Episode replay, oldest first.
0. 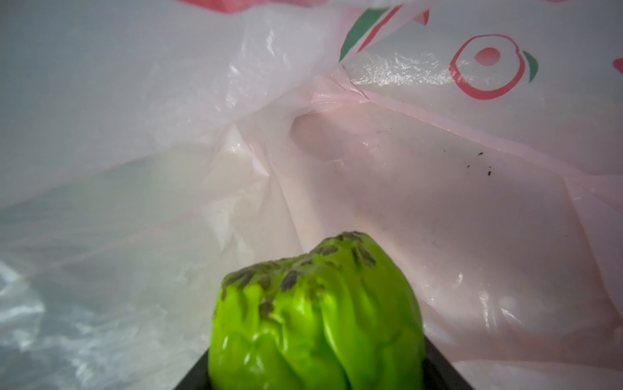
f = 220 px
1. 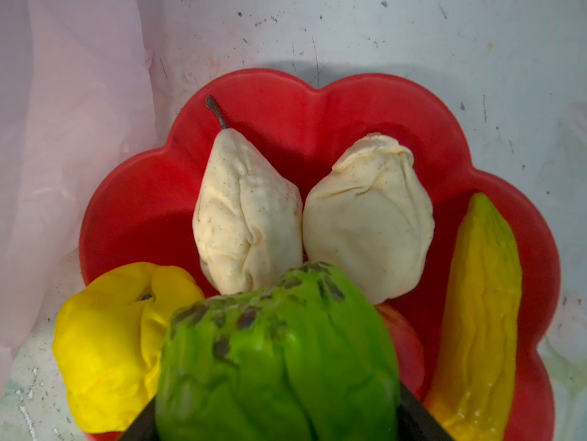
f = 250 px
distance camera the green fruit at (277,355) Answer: 0.056 meters
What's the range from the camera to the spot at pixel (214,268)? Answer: 0.121 meters
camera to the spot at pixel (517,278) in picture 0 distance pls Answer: 0.168 meters
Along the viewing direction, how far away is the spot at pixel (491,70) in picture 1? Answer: 0.192 meters
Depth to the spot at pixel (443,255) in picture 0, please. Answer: 0.185 meters
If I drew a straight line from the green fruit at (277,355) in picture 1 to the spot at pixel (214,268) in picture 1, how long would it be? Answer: 0.075 meters
